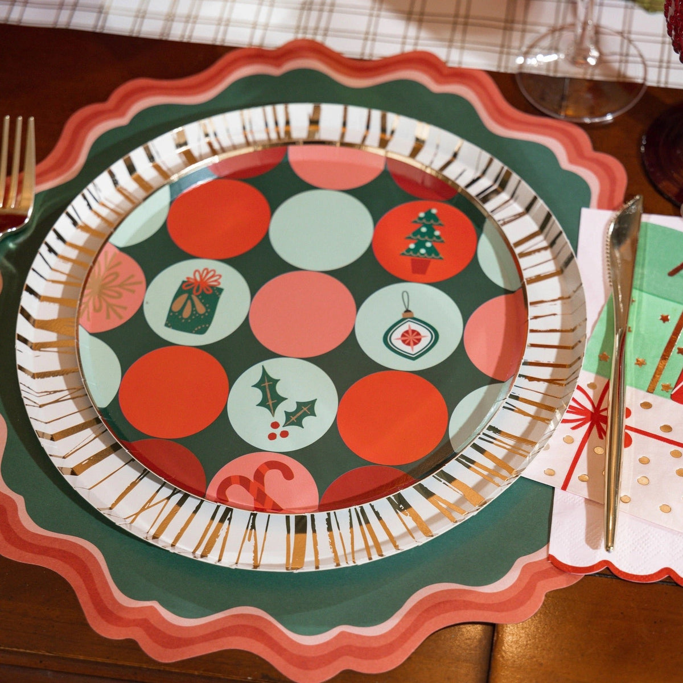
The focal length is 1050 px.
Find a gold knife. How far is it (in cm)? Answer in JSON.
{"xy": [615, 397], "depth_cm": 48.4}
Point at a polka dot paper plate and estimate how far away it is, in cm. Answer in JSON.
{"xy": [300, 337], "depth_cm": 51.1}
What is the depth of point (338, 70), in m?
0.603
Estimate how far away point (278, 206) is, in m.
0.549
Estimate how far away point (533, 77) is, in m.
0.594
